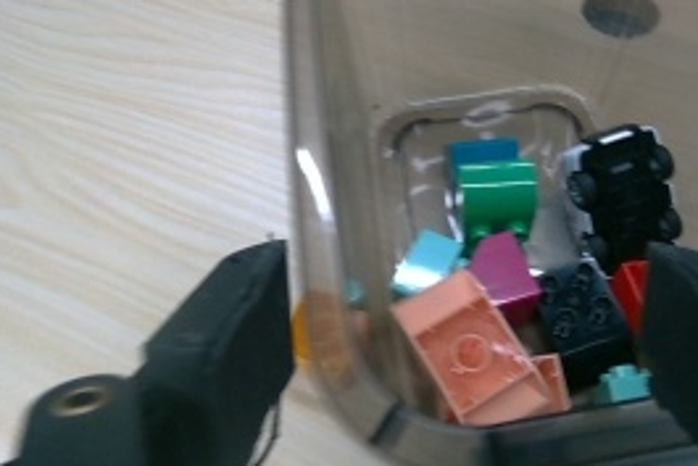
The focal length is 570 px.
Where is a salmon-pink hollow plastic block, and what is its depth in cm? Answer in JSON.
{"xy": [475, 359], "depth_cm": 20.7}
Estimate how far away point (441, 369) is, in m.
0.21
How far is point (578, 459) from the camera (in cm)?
11.3
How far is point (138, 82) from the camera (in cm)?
35.0
